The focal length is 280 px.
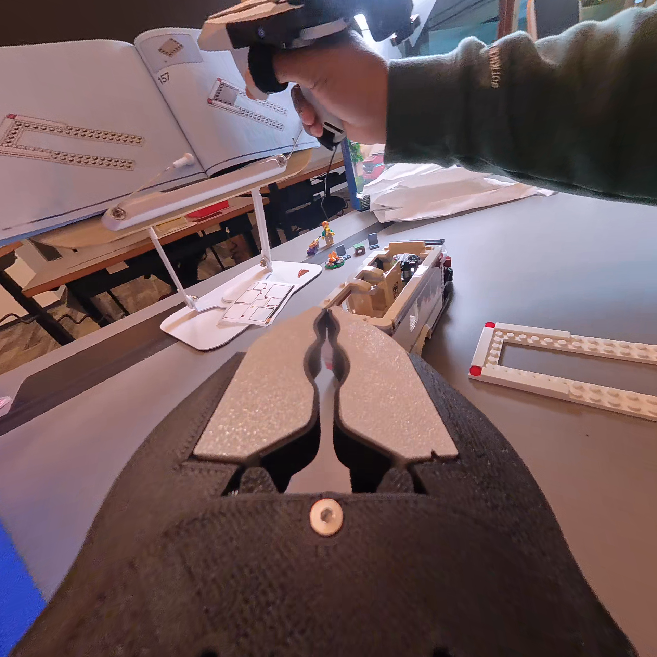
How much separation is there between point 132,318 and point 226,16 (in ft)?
1.405

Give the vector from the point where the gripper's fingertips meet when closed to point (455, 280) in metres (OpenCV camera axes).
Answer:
(0.146, -0.046, 0.172)

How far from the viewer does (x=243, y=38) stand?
0.220 meters

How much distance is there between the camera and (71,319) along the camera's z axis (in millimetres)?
2656

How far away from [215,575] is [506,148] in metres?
0.301

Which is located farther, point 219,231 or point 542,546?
point 219,231

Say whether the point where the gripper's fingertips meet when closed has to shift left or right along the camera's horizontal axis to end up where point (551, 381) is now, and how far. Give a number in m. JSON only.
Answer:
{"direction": "right", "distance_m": 0.146}

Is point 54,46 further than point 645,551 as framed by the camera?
Yes

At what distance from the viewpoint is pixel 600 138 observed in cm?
19.6

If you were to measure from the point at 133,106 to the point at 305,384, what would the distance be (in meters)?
0.340

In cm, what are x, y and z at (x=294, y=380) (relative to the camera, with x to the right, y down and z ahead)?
(-1.1, 1.6, 8.4)

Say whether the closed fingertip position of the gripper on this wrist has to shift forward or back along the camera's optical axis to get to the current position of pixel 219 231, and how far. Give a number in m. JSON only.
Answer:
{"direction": "forward", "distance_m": 1.444}

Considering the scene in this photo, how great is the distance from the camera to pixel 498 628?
3.8cm

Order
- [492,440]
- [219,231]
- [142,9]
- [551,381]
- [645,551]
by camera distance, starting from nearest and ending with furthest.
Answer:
1. [492,440]
2. [645,551]
3. [551,381]
4. [142,9]
5. [219,231]

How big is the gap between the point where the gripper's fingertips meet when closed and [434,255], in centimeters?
13.3

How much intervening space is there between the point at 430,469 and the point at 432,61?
28.9cm

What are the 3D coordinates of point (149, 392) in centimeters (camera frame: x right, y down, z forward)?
(-18.8, 6.7, 28.9)

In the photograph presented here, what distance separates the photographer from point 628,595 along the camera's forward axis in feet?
0.347

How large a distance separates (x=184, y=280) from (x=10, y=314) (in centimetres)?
273.6

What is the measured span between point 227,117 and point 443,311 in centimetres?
30.9

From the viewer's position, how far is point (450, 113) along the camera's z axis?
0.219 meters

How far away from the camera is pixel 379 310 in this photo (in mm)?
260

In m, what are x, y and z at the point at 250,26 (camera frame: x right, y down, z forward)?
(-0.058, -0.227, 0.207)

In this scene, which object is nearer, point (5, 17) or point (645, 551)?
point (645, 551)

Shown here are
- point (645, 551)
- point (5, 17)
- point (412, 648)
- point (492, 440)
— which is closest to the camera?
point (412, 648)

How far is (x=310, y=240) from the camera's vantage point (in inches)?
23.29

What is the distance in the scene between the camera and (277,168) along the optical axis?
0.339m
